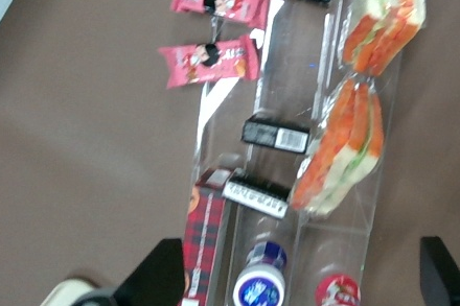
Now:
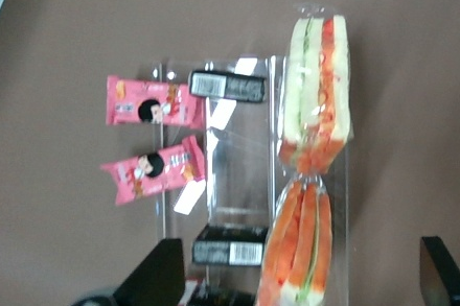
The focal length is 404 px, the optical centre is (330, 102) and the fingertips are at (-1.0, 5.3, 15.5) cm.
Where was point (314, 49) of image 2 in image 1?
out of view
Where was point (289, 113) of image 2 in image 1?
out of view
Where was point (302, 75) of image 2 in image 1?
out of view
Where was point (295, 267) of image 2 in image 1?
[352, 137]
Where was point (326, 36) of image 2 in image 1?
out of view
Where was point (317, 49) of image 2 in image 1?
out of view
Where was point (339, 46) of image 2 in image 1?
out of view
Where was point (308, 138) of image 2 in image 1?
[388, 18]
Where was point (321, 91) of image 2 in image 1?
out of view
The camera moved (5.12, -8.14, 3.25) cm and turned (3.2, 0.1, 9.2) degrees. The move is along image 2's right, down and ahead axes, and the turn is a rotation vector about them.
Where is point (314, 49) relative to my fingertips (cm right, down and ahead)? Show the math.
Same point in image 1: out of view, so can't triangulate
Estimated depth ≈ 35.2 cm
Right of the camera = (x − centre x) × depth ÷ focal length = (314 − 330) × 35.2 ÷ 404 = -1.4 cm
Down from the camera = (y − centre y) × depth ÷ focal length = (49 − 102) × 35.2 ÷ 404 = -4.6 cm
From the fingertips = (right, down, depth) − fingertips = (-1.4, -4.6, 35.2) − (-1.0, 5.3, 15.5) = (-0.4, -9.9, 19.7) cm
Would the fingertips close on that exact spot? no
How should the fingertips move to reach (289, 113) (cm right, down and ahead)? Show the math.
Same point in image 1: out of view, so can't triangulate
Estimated depth ≈ 30.1 cm
Right of the camera = (x − centre x) × depth ÷ focal length = (289 − 330) × 30.1 ÷ 404 = -3.1 cm
Down from the camera = (y − centre y) × depth ÷ focal length = (113 − 102) × 30.1 ÷ 404 = 0.8 cm
From the fingertips = (right, down, depth) − fingertips = (-3.1, 0.8, 30.1) − (-1.0, 5.3, 15.5) = (-2.1, -4.5, 14.6) cm
Would the fingertips close on that exact spot? no
